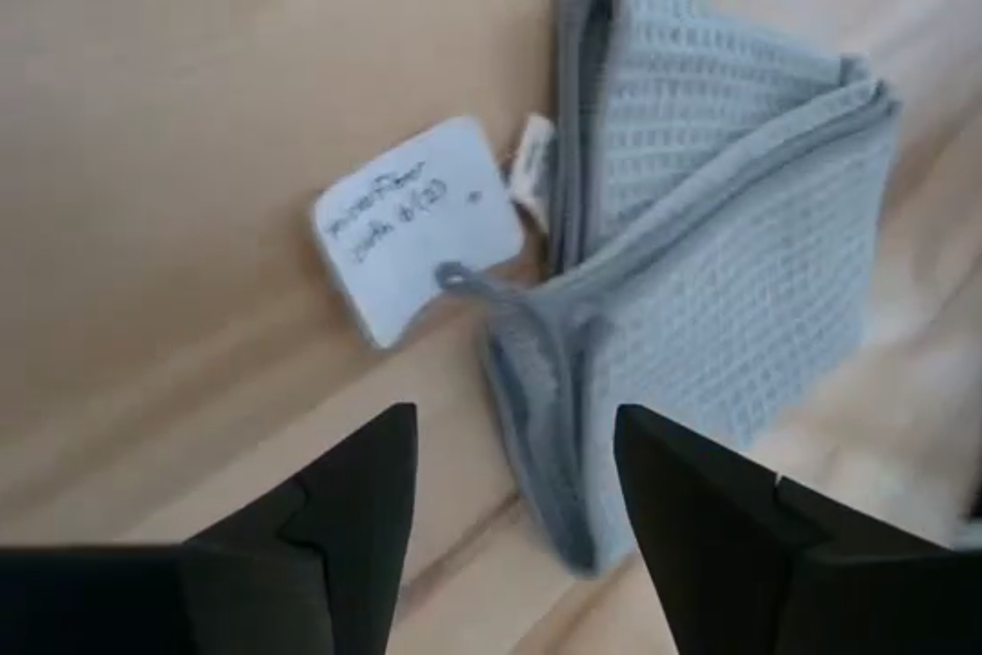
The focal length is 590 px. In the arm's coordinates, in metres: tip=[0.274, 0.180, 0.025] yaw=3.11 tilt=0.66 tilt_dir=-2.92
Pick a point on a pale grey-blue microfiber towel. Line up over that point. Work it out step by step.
Pale grey-blue microfiber towel: pixel (690, 319)
Where the gripper would land: (410, 388)
Gap right in the image: about 0.095 m
Gap up in the image: about 0.008 m
Image right, in the arm's axes = (cos(yaw), sin(yaw)) = (cos(3.11), sin(3.11)) = (-1.000, 0.032)
Image up, in the arm's axes = (-sin(yaw), cos(yaw)) = (-0.032, -1.000)
Move = gap right * image right + gap up * image up = 0.095 * (-1.000, 0.032) + 0.008 * (-0.032, -1.000) = (-0.095, -0.005) m
Goal = tip + move = (0.274, 0.180) + (-0.095, -0.005) = (0.179, 0.175) m
Length of the move = sqrt((-0.095)^2 + (-0.005)^2) = 0.095 m
Already lined up (within 0.02 m)? 0.095 >= 0.02, so no
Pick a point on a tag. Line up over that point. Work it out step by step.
Tag: pixel (415, 215)
Where the gripper would land: (410, 388)
Gap right in the image: about 0.001 m
Gap up in the image: about 0.040 m
Image right, in the arm's axes = (cos(yaw), sin(yaw)) = (cos(3.11), sin(3.11)) = (-1.000, 0.032)
Image up, in the arm's axes = (-sin(yaw), cos(yaw)) = (-0.032, -1.000)
Move = gap right * image right + gap up * image up = 0.001 * (-1.000, 0.032) + 0.040 * (-0.032, -1.000) = (-0.002, -0.040) m
Goal = tip + move = (0.274, 0.180) + (-0.002, -0.040) = (0.272, 0.140) m
Length of the move = sqrt((-0.002)^2 + (-0.040)^2) = 0.040 m
Already lined up (within 0.02 m)? 0.040 >= 0.02, so no
